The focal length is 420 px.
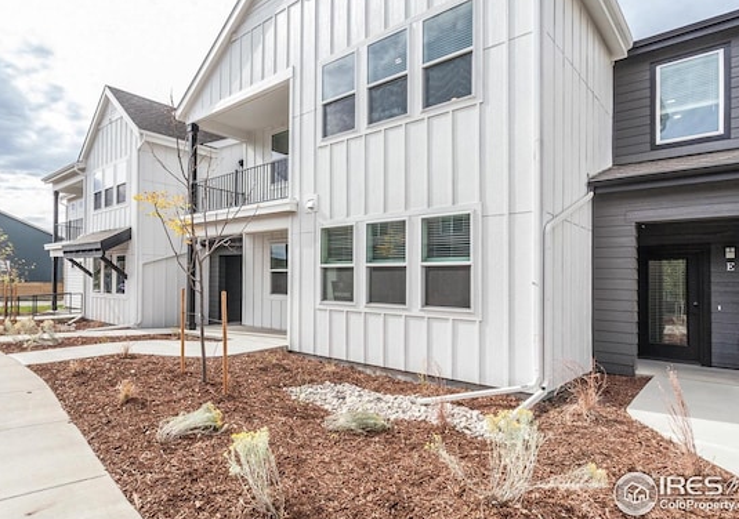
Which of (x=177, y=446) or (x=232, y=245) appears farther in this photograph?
(x=232, y=245)

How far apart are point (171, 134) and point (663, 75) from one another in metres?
12.6

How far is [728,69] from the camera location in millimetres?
7111

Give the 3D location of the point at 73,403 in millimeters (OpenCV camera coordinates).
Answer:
(-3496, 1703, 4750)

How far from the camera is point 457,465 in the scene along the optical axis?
10.3 ft

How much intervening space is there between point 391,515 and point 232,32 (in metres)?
10.1

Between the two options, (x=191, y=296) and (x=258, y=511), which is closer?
(x=258, y=511)

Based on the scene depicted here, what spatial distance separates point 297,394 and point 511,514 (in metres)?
3.32

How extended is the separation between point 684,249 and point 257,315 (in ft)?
31.3

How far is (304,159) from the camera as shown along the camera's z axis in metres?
7.85

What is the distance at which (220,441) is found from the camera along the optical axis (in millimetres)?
3735

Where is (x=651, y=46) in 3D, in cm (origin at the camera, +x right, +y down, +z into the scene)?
(495, -378, 763)

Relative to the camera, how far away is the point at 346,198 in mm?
7135

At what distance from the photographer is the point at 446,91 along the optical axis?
604cm

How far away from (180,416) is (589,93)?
7494mm

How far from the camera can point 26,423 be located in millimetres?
4131

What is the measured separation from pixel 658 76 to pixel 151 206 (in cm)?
1294

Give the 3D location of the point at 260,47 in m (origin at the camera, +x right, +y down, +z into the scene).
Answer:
(-2.38, -4.61, 8.79)

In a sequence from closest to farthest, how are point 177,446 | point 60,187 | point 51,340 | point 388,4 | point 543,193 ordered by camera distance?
point 177,446
point 543,193
point 388,4
point 51,340
point 60,187

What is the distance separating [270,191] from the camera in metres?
10.4

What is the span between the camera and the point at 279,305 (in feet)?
35.4

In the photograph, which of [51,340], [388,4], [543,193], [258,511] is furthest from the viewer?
[51,340]
